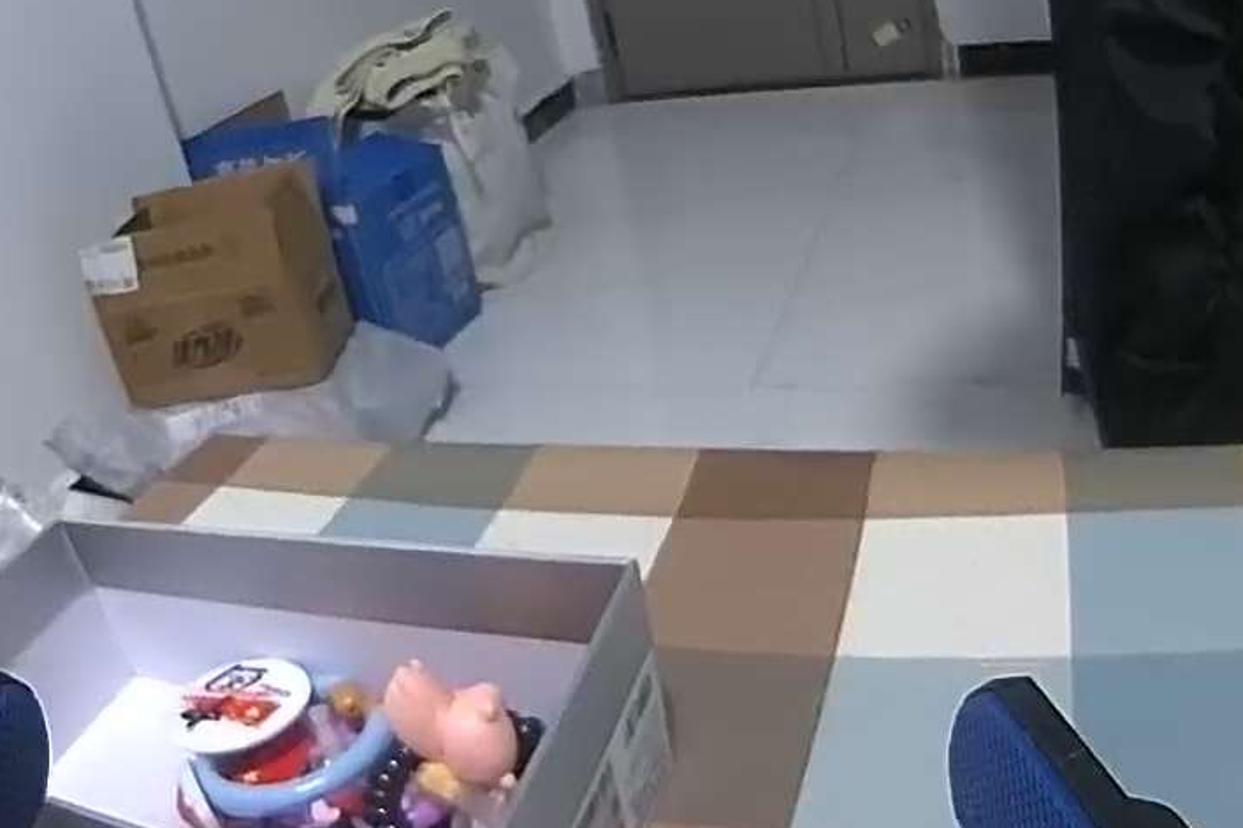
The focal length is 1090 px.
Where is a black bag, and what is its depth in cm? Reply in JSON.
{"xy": [1242, 141], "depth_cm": 36.5}
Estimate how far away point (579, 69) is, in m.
2.659
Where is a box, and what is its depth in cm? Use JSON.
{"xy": [215, 292], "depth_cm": 119.5}
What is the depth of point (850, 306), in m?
1.392
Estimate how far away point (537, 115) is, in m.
2.521
